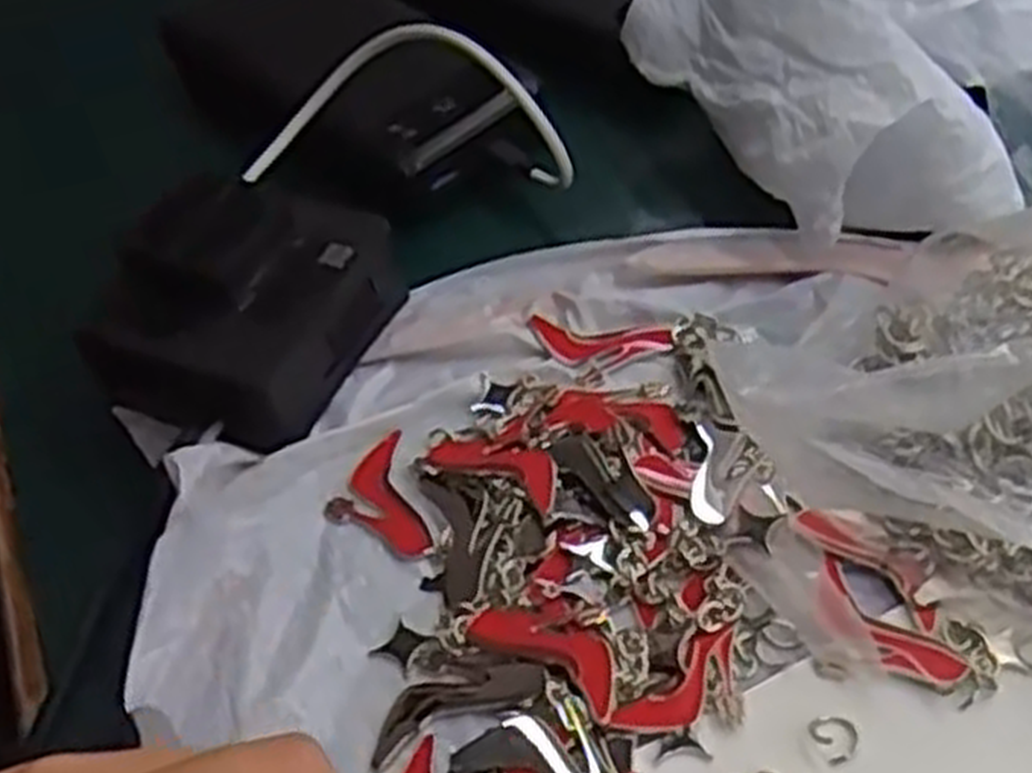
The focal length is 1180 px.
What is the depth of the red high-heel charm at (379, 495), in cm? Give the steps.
Opposite edges: (382, 439), (419, 559)
Physical size ≈ 3.6 cm
Size in pixels = √((419 − 382)² + (559 − 439)²) = 126 px
Depth = focal length × physical size ÷ size in pixels = 1180 × 3.6 ÷ 126 = 33.7 cm
